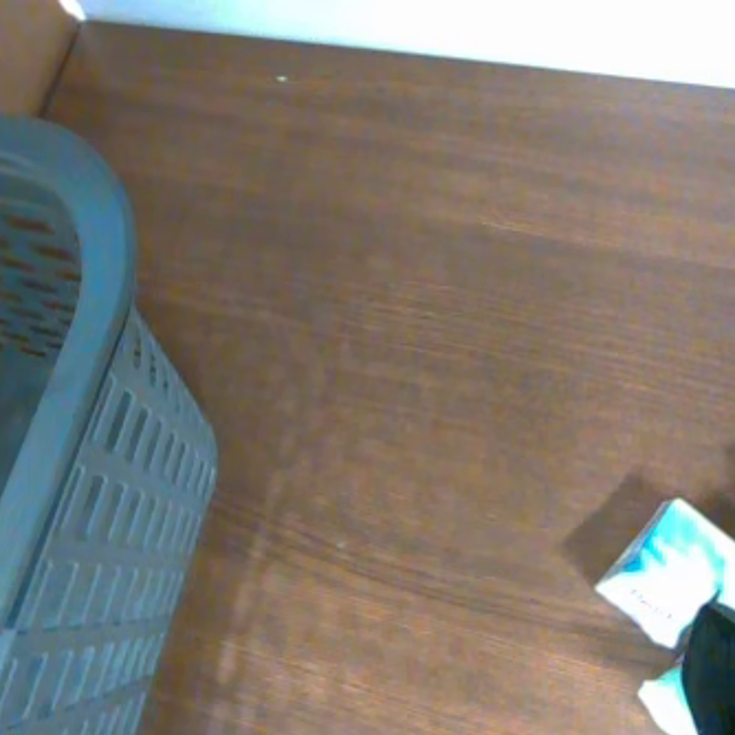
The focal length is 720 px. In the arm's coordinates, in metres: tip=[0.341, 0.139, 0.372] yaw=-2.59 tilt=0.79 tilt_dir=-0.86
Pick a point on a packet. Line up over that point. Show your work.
Packet: pixel (661, 582)
Going straight down, the gripper lands at: (429, 638)
Error right in the picture ≈ 0.137 m
Error up in the picture ≈ 0.031 m
Picture right, in the arm's axes = (cos(yaw), sin(yaw)) = (cos(-2.59), sin(-2.59)) = (-0.852, -0.524)
Picture up, in the arm's axes = (-sin(yaw), cos(yaw)) = (0.524, -0.852)
Move = error right × picture right + error up × picture up = 0.137 × (-0.852, -0.524) + 0.031 × (0.524, -0.852) = (-0.100, -0.098) m
Goal = tip + move = (0.341, 0.139) + (-0.100, -0.098) = (0.241, 0.041) m
Distance to move = √((-0.100)² + (-0.098)²) = 0.140 m
Lined up before the move (within 0.02 m)? 0.140 ≥ 0.02, so no
